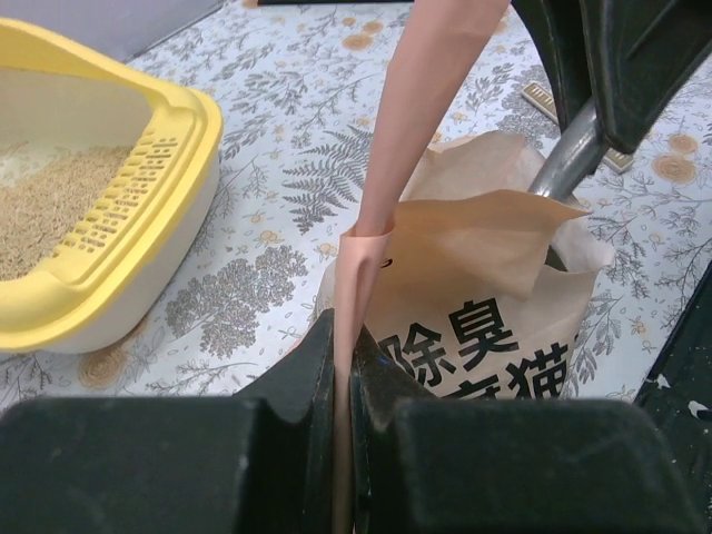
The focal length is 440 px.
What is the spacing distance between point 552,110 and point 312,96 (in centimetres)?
27.6

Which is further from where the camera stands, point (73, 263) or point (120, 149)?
point (120, 149)

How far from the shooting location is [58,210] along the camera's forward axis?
1.404 feet

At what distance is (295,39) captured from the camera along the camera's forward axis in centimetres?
59.8

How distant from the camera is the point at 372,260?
103 mm

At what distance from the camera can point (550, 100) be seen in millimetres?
482

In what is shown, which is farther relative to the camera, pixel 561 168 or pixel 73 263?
pixel 73 263

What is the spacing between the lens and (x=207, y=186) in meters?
0.404

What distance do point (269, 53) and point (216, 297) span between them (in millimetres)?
373

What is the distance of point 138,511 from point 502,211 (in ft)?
0.492

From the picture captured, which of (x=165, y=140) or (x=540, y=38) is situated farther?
(x=165, y=140)

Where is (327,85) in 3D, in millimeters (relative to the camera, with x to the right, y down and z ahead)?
(-24, -230, 538)

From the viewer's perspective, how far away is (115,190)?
0.343 meters

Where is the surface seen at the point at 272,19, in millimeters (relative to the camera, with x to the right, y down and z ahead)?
(-110, -368, 632)

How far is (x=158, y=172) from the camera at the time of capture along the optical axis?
341 millimetres

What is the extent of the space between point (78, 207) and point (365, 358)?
0.432m

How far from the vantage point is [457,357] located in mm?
165

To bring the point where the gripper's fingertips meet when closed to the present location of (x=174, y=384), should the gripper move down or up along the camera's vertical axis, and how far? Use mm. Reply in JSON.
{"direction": "down", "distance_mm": 72}

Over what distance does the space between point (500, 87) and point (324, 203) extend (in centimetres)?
26.5

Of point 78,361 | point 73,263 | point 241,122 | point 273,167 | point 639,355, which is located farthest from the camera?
point 241,122

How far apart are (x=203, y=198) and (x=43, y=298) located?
161mm

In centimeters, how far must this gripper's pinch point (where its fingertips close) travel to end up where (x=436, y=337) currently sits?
3.9

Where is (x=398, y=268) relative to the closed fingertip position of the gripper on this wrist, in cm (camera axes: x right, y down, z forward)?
(2.0, -1.9, 0.6)

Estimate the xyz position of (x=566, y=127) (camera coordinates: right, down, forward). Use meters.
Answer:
(0.096, -0.063, 0.188)

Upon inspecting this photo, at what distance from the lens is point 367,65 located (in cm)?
55.6

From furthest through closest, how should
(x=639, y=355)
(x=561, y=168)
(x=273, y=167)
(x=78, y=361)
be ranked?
(x=273, y=167) > (x=78, y=361) > (x=639, y=355) > (x=561, y=168)

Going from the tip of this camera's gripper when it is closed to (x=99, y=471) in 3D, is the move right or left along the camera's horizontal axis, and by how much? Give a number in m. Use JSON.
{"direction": "left", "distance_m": 0.016}
